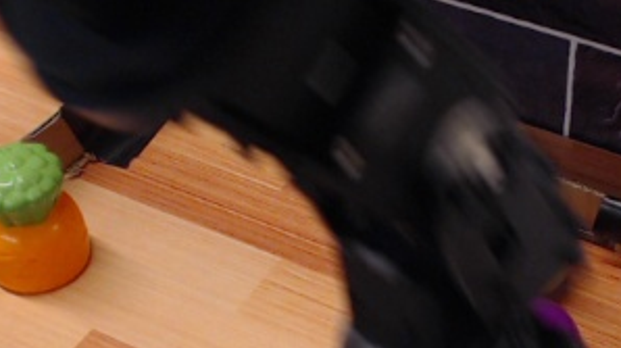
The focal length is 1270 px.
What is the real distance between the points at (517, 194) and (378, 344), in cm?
5.7
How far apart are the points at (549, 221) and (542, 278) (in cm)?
1.5
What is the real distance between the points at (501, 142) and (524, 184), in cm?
1.4
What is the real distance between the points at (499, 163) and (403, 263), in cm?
3.3
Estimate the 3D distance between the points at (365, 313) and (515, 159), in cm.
5.8
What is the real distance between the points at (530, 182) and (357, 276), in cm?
4.6
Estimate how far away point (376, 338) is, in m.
0.282
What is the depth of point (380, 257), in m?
0.258
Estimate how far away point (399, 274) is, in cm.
25.7
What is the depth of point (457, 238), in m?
0.235
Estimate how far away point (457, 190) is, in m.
0.227
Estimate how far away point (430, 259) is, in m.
0.257
